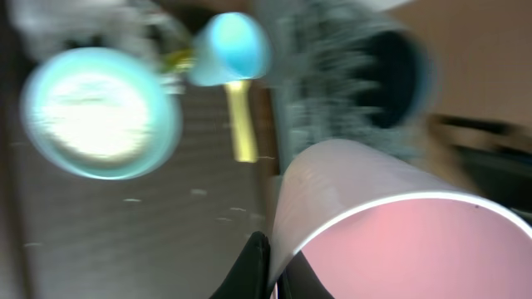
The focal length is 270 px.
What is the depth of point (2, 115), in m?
0.22
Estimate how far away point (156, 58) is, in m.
0.28
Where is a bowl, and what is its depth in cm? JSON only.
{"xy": [100, 112], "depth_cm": 26.9}
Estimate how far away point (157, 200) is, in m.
0.31
